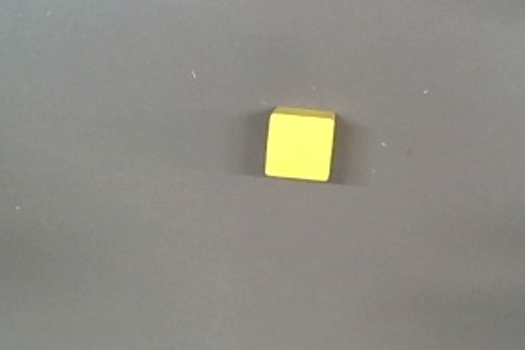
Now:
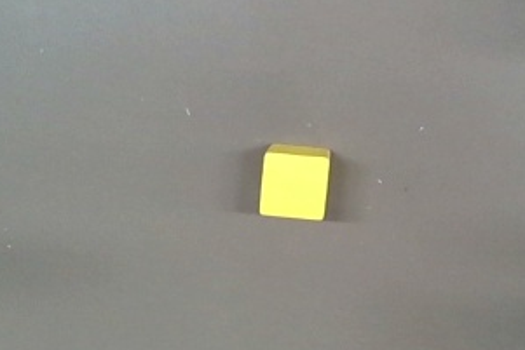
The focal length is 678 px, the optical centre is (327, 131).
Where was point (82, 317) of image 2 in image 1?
[90, 278]
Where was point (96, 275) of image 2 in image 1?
[103, 237]
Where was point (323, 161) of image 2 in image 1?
[328, 122]
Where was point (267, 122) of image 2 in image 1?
[273, 85]
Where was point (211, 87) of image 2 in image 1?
[217, 50]
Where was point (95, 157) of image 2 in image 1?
[101, 120]
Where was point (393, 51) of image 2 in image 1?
[397, 15]
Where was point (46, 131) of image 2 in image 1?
[53, 94]
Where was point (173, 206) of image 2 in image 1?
[179, 168]
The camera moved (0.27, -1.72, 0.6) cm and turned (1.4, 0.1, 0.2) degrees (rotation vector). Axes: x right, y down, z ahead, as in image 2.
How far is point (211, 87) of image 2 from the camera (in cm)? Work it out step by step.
In image 1: (217, 50)
Lens distortion: small
With the camera's turn undone = (217, 50) rotated by (-1.4, -0.1, -0.2) degrees = (216, 67)
Parallax in y = 67 - 87 = -20 px
Pixels from centre = 67 - 131 = -64 px
Depth = (focal length · move down - pixels from centre · move ahead) / parallax = (678 · (-1.72) - (-64) · 0.6) / (-20) = (-1166.16 - (-38.4)) / (-20) = -1127.76 / (-20) = 56.4 cm
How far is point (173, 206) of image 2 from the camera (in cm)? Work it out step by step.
In image 1: (179, 168)
Lens distortion: small
With the camera's turn undone = (179, 168) rotated by (-1.4, -0.1, -0.2) degrees = (178, 185)
Parallax in y = 185 - 206 = -21 px
Pixels from centre = 185 - 131 = 54 px
Depth = (focal length · move down - pixels from centre · move ahead) / parallax = (678 · (-1.72) - 54 · 0.6) / (-21) = (-1166.16 - 32.4) / (-21) = -1198.56 / (-21) = 57.1 cm
